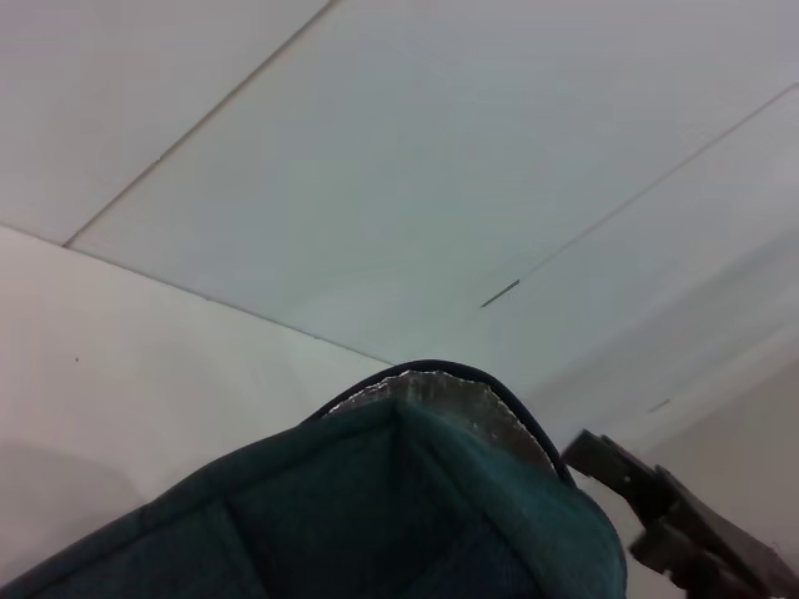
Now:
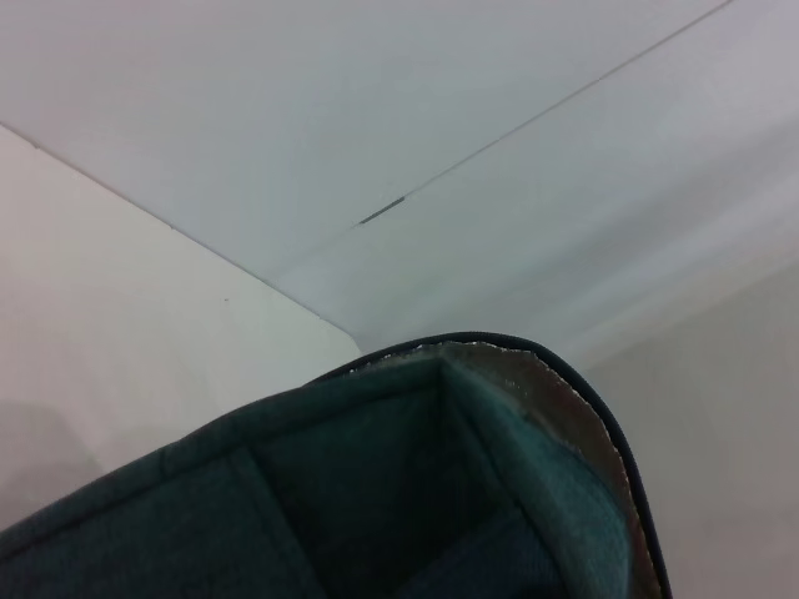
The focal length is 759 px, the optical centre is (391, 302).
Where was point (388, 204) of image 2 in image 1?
[503, 289]
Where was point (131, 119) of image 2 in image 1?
[279, 267]
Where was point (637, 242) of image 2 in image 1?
[766, 279]
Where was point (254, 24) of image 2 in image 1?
[369, 184]
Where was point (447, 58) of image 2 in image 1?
[539, 172]
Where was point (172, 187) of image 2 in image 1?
[315, 309]
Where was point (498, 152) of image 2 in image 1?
[602, 232]
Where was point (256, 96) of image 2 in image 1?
[376, 232]
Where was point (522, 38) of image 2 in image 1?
[607, 143]
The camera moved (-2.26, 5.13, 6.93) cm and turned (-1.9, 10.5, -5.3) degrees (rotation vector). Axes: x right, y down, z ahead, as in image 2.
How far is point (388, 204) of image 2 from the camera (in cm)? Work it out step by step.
In image 1: (503, 289)
Lens distortion: small
With the camera's turn undone = (503, 289) rotated by (1.9, -10.5, 5.3) degrees = (365, 268)
Parallax in y = 268 − 204 = 64 px
Pixels from centre = 268 − 302 = -34 px
Depth = (focal length × move down − pixels from centre × move ahead) / parallax = (759 × 5.13 − (-34) × 6.93) / 64 = (3893.67 − (-235.62)) / 64 = 4129.29 / 64 = 64.5 cm
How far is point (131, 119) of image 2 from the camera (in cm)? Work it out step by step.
In image 1: (279, 267)
Lens distortion: small
With the camera's turn undone = (279, 267) rotated by (1.9, -10.5, 5.3) degrees = (136, 222)
Parallax in y = 222 − 119 = 103 px
Pixels from centre = 222 − 302 = -80 px
Depth = (focal length × move down − pixels from centre × move ahead) / parallax = (759 × 5.13 − (-80) × 6.93) / 103 = (3893.67 − (-554.4)) / 103 = 4448.07 / 103 = 43.2 cm
